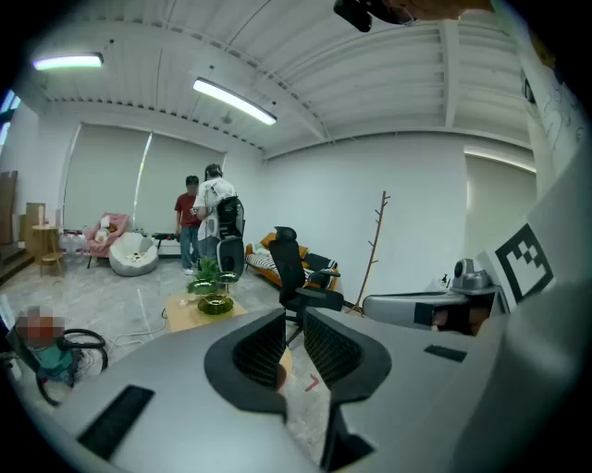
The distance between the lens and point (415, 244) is 145.9 cm.
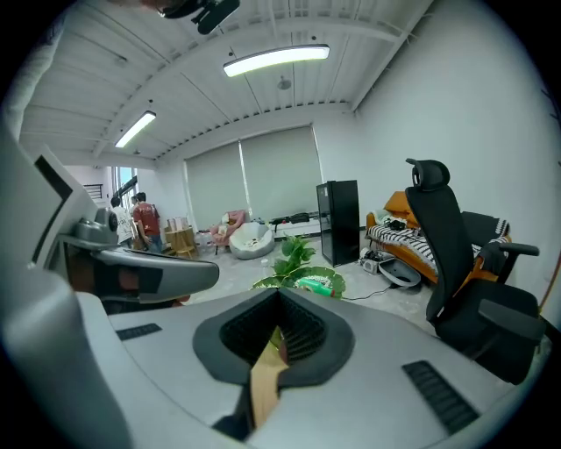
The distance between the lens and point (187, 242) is 259.8 cm.
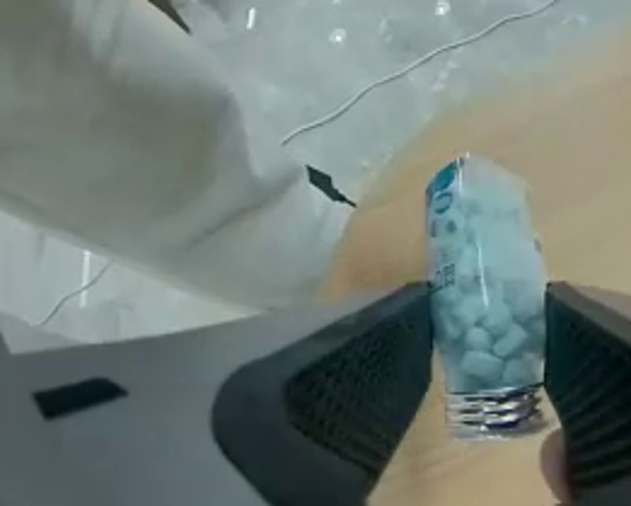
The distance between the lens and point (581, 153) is 17.5 cm.
